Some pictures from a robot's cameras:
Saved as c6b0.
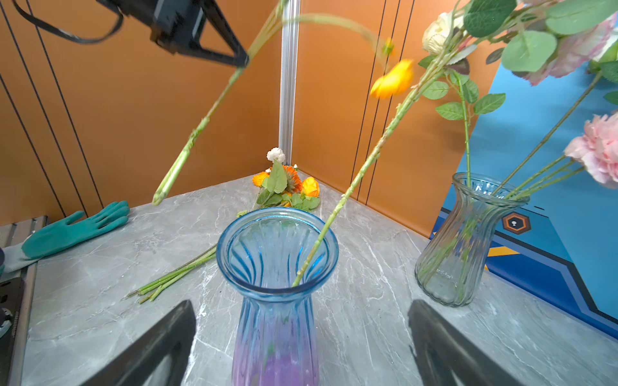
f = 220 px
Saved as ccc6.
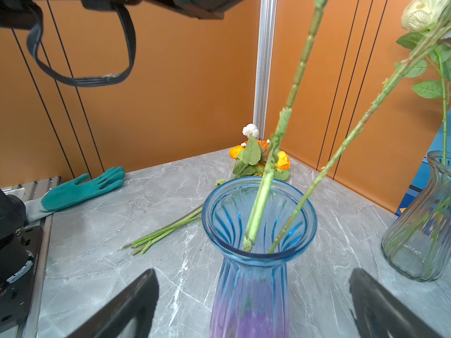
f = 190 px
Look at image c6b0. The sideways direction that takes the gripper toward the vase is right.
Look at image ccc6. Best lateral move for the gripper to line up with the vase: right.
